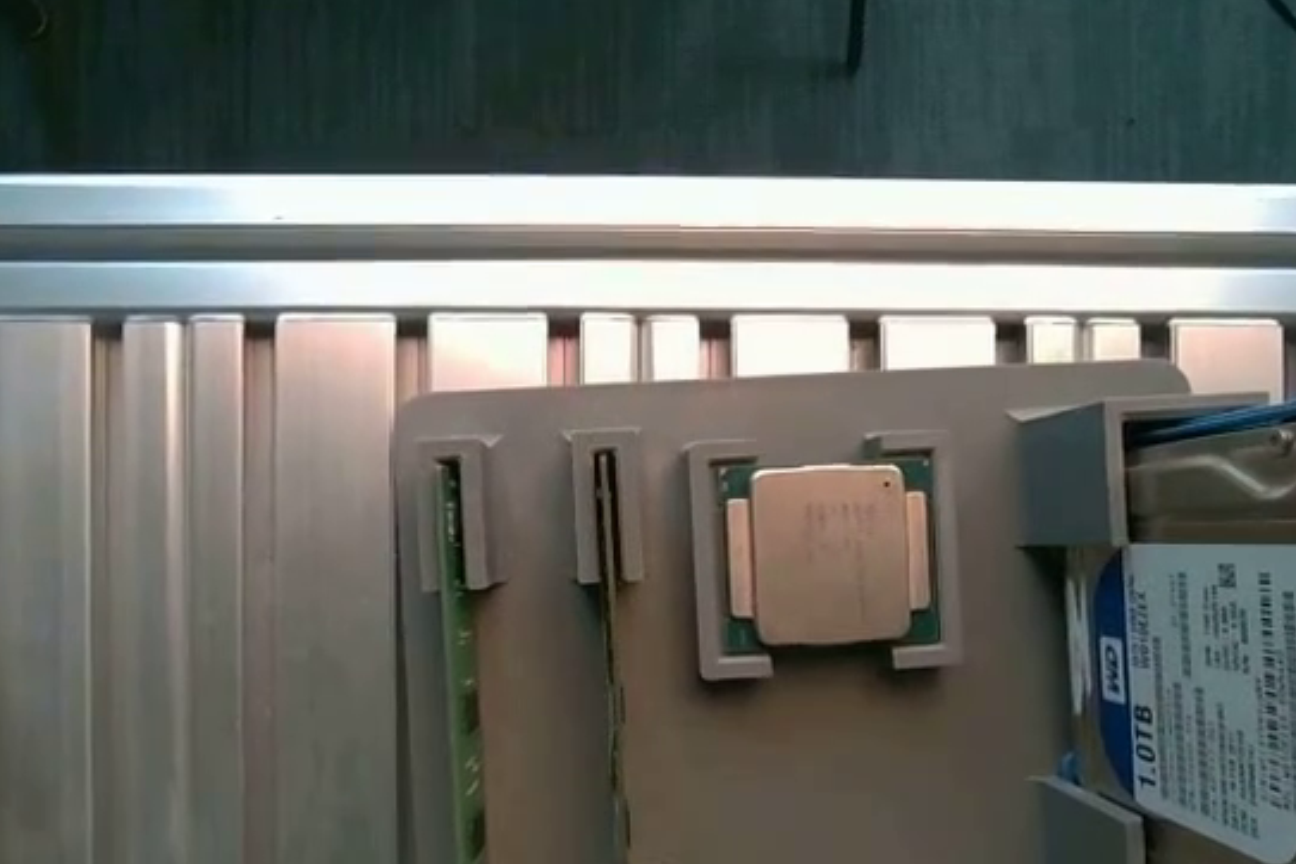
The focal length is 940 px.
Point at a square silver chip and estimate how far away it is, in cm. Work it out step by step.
Location: (829, 523)
Opposite edges: (827, 465), (833, 642)
Size in pixels = √((833 - 827)² + (642 - 465)²) = 177 px
Physical size ≈ 4.3 cm
Depth = focal length × physical size / size in pixels = 940 × 4.3 / 177 = 22.8 cm
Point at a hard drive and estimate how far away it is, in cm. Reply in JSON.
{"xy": [1220, 626], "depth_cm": 18.0}
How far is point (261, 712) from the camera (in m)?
0.246
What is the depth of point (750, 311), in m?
0.251
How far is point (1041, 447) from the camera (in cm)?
23.4
